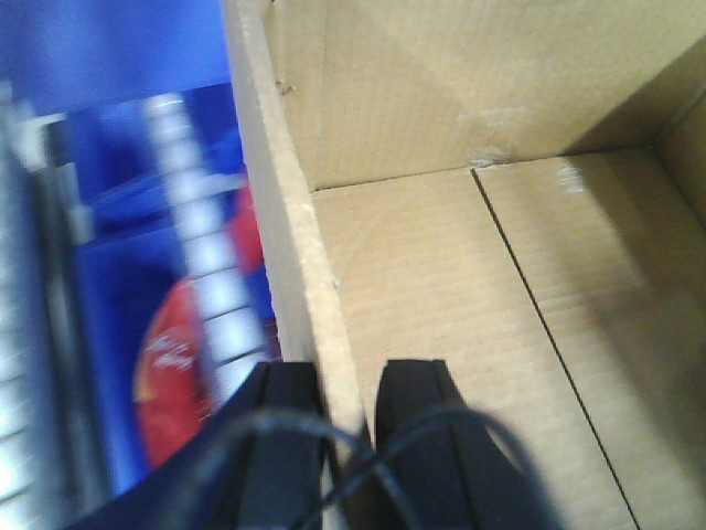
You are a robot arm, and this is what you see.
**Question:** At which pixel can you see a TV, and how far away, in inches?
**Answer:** I'd need a view that shows the TV, and this one doesn't.

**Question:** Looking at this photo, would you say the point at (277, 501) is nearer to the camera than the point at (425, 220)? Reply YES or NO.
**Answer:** YES

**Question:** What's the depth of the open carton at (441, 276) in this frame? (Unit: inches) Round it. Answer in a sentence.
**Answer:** The open carton at (441, 276) appears at a camera distance of 13 inches.

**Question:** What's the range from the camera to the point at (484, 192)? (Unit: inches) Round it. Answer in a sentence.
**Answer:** In this image, the depth of the point at (484, 192) is roughly 15 inches.

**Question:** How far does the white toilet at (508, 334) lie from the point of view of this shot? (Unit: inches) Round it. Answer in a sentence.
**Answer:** I can't spot any white toilet.

